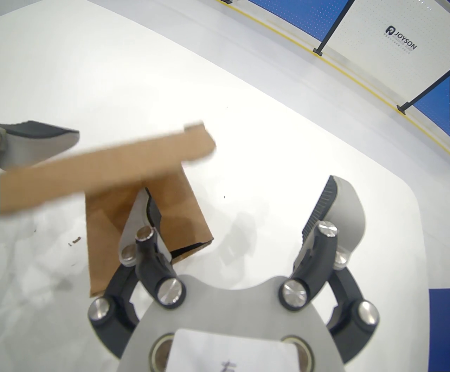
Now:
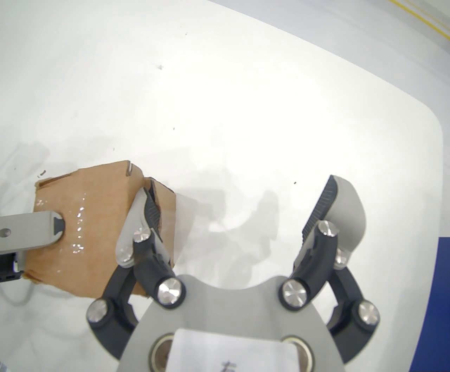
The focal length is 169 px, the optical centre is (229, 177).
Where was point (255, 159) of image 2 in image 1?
[296, 230]
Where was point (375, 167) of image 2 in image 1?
[380, 237]
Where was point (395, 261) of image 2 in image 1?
[404, 318]
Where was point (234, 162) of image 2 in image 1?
[280, 234]
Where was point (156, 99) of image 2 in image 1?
[205, 166]
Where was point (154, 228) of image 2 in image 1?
on the gripper
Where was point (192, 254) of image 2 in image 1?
hidden
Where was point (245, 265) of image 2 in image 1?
hidden
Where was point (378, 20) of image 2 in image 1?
[339, 93]
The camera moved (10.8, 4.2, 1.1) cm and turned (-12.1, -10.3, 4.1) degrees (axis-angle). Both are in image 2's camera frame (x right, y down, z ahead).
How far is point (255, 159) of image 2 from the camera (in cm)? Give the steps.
Same point in image 1: (296, 230)
Lens distortion: small
Without the rotation = (296, 230) rotated by (12.1, 10.3, -4.1) degrees = (333, 190)
Disparity in x = 333 - 255 = 78 px
Pixels from centre = 333 - 229 = 104 px
Depth = (focal length × move right - pixels from centre × move ahead) / disparity = (169 × 10.8 - 104 × 1.1) / 78 = (1825.2 - 114.4) / 78 = 1710.8 / 78 = 21.9 cm
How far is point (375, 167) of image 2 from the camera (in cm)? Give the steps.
Same point in image 1: (380, 237)
Lens distortion: too large to triangulate
Depth ≈ 23.5 cm
